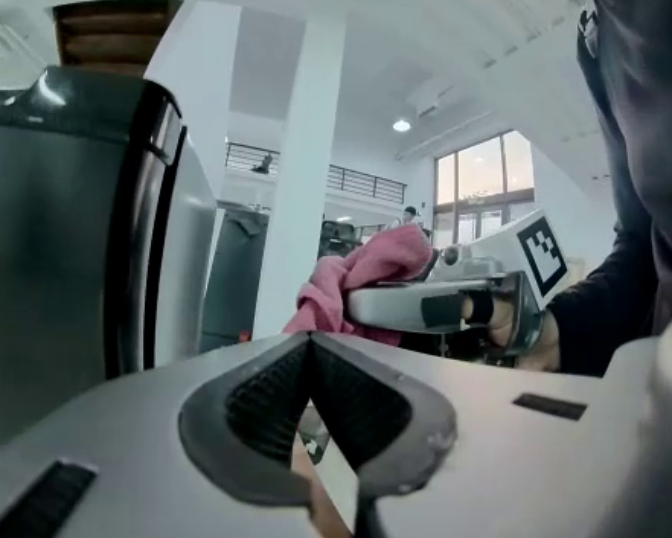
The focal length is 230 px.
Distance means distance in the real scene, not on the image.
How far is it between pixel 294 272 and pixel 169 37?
1611mm

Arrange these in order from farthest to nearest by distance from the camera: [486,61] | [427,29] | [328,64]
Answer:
[486,61] → [427,29] → [328,64]

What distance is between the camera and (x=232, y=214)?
4.120 feet

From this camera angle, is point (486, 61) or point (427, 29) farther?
point (486, 61)

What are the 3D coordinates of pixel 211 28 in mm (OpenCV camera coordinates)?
(-1031, -2025, 1103)

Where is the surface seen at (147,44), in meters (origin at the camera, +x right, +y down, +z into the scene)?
(-1.554, -1.803, 0.936)

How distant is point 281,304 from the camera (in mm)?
971

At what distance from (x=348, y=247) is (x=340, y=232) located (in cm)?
15.6

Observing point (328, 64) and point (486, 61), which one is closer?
point (328, 64)

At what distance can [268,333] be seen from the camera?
970 millimetres

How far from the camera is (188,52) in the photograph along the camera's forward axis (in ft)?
3.115

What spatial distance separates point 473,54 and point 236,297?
2719 mm

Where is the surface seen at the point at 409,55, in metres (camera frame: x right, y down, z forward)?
(0.634, -1.599, 1.286)

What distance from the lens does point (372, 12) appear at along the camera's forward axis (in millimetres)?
973

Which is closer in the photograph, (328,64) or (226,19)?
(328,64)

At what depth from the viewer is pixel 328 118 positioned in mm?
935

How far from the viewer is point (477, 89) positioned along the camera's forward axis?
1.540 meters

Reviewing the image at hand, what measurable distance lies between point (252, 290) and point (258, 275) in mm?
101

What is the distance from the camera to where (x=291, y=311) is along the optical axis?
991mm

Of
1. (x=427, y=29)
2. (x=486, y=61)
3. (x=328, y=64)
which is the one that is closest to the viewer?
(x=328, y=64)

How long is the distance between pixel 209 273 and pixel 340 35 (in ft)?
5.299

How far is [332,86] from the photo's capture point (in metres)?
0.920

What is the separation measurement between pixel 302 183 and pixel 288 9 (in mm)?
1311
